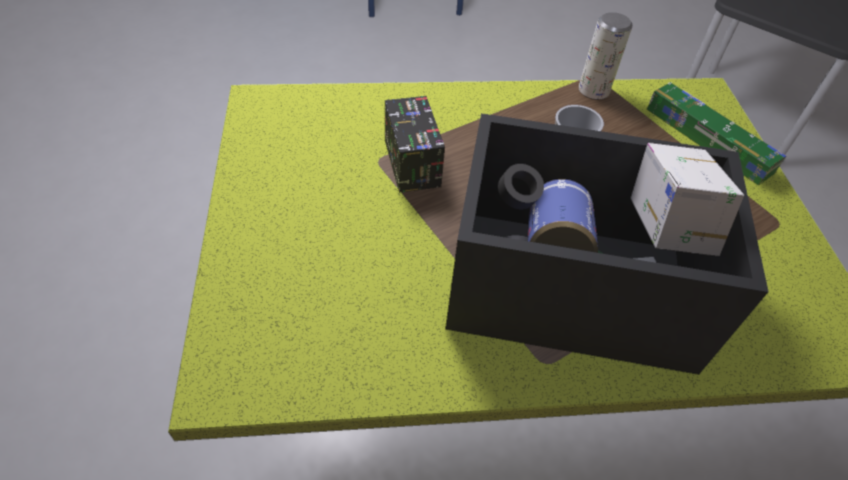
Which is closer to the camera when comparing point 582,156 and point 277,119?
point 582,156

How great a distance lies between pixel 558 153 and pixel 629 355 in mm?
251

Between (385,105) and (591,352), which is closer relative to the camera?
(591,352)

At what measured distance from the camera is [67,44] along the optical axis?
241.1cm

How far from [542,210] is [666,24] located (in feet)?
7.894

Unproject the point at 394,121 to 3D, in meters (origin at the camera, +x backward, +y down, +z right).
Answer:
(-0.858, -0.165, -0.041)

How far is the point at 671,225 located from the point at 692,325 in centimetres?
11.0

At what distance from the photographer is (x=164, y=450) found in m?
1.431

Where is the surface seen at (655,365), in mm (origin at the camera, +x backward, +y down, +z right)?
(-718, 146, 270)

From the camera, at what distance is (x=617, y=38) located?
0.943 metres

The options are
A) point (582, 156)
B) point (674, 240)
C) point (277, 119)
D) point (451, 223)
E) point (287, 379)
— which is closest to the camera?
point (674, 240)

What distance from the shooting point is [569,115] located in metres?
0.904

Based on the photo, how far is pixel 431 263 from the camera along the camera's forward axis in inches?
31.63

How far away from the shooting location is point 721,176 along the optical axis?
2.115 feet

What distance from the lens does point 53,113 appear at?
2.152 metres

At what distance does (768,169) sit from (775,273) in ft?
0.559

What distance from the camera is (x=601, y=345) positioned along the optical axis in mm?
707

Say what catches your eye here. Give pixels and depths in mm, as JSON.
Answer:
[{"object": "can", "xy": [564, 217], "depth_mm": 651}]
